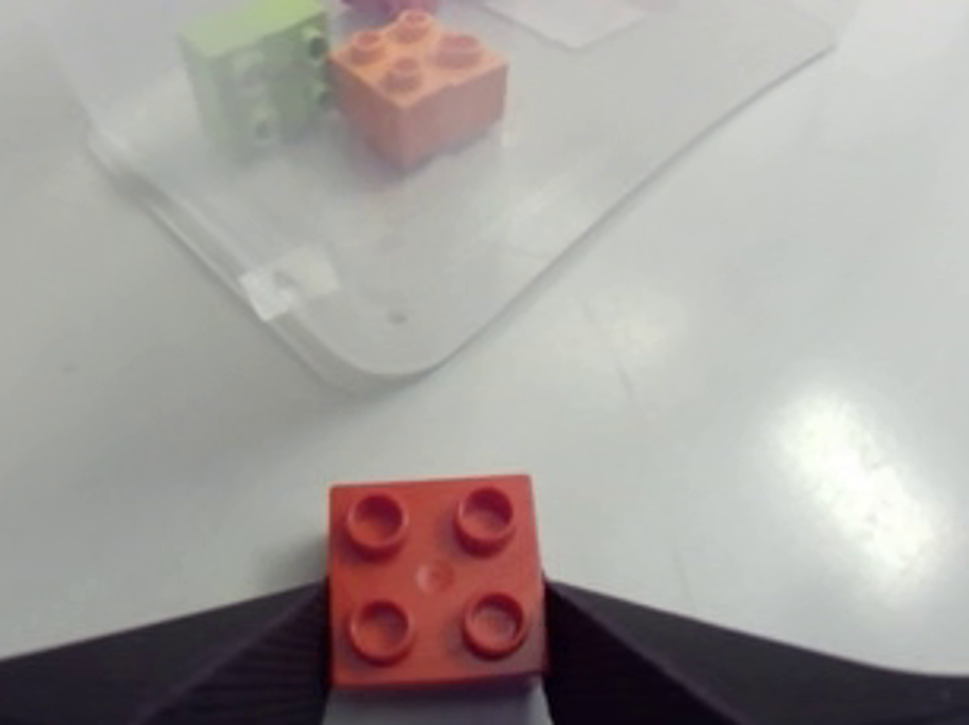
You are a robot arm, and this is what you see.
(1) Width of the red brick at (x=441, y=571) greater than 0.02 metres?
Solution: yep
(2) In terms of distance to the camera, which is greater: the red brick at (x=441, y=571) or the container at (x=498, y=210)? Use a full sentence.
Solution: Seen from the camera, of the red brick at (x=441, y=571) and the container at (x=498, y=210) the further one is the container.
